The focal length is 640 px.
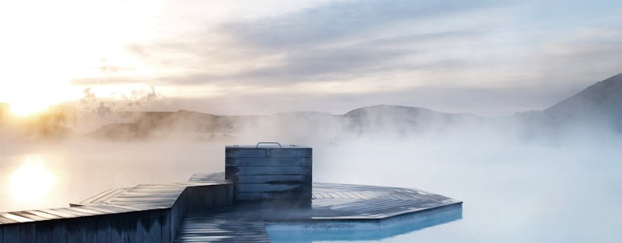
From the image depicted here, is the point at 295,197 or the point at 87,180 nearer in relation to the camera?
the point at 295,197

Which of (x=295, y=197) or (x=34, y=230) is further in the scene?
(x=295, y=197)

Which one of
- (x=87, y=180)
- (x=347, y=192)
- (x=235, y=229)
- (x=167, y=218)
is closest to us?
(x=167, y=218)

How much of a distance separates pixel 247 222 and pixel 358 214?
2195mm

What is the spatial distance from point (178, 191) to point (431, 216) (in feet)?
17.2

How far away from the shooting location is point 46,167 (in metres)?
49.2

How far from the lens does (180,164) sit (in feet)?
167

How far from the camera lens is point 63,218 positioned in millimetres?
7063

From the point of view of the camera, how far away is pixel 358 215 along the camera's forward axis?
11.4 meters

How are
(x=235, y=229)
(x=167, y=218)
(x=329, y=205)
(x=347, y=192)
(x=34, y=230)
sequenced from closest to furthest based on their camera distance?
(x=34, y=230) → (x=167, y=218) → (x=235, y=229) → (x=329, y=205) → (x=347, y=192)

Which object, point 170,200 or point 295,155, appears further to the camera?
point 295,155

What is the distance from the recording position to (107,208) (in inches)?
315

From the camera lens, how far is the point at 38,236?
6809 mm

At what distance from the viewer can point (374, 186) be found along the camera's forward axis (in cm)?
1655

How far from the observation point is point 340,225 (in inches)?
427

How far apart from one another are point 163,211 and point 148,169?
119ft

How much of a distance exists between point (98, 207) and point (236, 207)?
4.34 metres

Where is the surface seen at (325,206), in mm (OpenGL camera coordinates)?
(276, -1655, -12469)

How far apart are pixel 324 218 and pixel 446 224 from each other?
295cm

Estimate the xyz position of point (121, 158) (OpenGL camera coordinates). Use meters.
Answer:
(-19.76, -3.84, -65.94)

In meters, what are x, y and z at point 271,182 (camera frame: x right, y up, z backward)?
(-0.80, -1.22, -12.83)

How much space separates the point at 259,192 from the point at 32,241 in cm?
634

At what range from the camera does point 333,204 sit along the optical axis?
42.2ft
